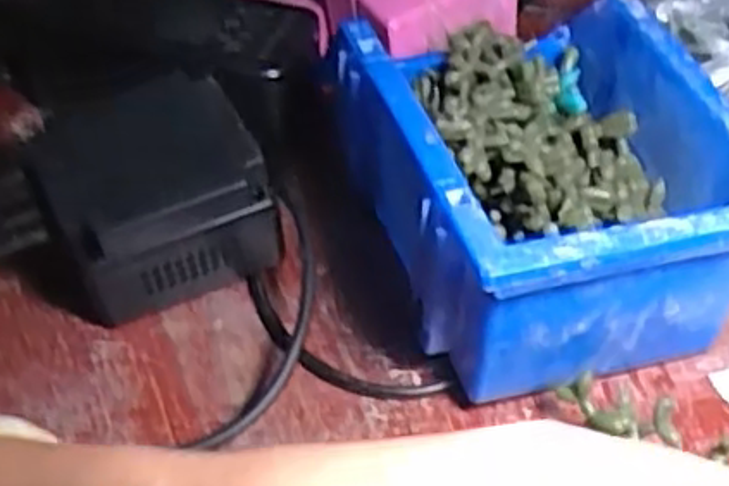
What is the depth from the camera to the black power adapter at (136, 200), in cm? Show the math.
Edges: (50, 242), (264, 161)
Actual span across the view: about 9.0 cm
Span in pixels = sqrt((264 - 50)^2 + (242 - 161)^2) = 229 px
Focal length: about 1020 px
Depth = focal length * actual span / span in pixels = 1020 * 9.0 / 229 = 40.1 cm
